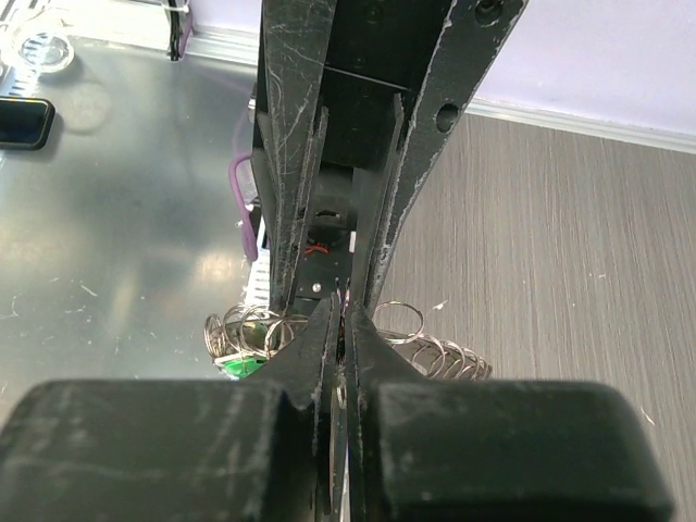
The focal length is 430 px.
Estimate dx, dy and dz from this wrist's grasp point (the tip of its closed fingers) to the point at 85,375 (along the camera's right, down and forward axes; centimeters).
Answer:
(-28.6, 10.8, 31.1)

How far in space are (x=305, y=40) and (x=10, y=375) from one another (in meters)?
0.512

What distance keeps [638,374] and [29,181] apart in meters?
0.817

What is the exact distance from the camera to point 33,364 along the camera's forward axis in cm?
45.8

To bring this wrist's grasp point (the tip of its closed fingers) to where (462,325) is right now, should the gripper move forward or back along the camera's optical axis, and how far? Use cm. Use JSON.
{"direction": "forward", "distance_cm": 39.0}

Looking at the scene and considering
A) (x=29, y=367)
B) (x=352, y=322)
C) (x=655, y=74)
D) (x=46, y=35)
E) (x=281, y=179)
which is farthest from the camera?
(x=655, y=74)

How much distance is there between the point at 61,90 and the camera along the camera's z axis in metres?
0.585

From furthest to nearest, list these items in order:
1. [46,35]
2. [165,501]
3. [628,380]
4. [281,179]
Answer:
[46,35] > [628,380] > [281,179] > [165,501]

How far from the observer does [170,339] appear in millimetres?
485

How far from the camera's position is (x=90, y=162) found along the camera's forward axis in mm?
552

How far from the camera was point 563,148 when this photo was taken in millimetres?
665

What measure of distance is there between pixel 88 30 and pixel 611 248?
83.3 centimetres

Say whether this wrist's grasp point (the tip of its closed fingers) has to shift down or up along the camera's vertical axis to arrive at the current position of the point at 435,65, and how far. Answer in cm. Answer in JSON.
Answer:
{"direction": "up", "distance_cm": 7.9}

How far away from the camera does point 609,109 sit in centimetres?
72.4

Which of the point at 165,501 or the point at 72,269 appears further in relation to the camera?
the point at 72,269

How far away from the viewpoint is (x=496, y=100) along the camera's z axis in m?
0.689

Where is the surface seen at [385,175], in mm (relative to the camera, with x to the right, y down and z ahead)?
(12, -29, 147)

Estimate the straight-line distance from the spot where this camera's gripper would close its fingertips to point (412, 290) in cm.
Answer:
40.6

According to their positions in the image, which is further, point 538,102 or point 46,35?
point 538,102

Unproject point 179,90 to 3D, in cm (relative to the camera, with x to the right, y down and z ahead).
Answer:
(-24.5, -24.5, 61.1)

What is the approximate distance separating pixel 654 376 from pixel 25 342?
0.760 metres

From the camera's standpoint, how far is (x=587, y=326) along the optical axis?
0.561m

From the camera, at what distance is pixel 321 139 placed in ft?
0.460

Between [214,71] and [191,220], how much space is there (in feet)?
0.814

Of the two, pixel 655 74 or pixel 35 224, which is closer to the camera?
pixel 35 224

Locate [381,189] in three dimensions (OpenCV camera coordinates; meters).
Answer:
(0.011, -0.025, 0.149)

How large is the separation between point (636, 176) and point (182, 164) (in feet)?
2.243
